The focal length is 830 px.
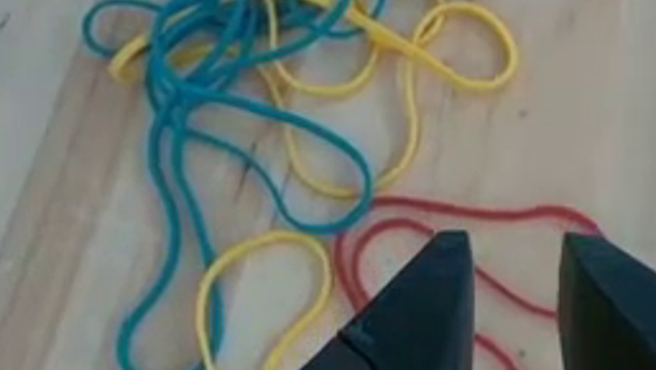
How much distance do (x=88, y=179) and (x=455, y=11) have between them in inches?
4.65

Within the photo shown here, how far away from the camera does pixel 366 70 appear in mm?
245

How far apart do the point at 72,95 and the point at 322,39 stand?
0.253ft

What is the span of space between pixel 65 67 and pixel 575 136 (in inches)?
6.11

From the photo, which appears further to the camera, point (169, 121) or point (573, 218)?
point (169, 121)

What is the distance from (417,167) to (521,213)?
0.032 meters

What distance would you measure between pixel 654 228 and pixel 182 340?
129 mm

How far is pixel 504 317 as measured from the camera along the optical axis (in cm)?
21.5

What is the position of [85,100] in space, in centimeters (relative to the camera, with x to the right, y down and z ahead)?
(-7.1, -2.6, 26.1)

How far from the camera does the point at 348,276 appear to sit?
227 millimetres

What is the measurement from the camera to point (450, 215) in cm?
22.8

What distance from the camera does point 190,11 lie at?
25.3 cm

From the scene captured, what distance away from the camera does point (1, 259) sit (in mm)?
248

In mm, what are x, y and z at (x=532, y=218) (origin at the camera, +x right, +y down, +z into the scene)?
(56, 9, 223)

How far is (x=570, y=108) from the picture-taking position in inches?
9.13

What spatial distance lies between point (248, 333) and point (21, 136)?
0.307ft

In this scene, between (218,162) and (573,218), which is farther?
(218,162)

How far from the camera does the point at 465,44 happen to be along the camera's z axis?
244 millimetres

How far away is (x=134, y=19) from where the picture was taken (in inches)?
10.57

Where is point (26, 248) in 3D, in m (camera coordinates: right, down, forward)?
(-0.082, 0.017, 0.248)
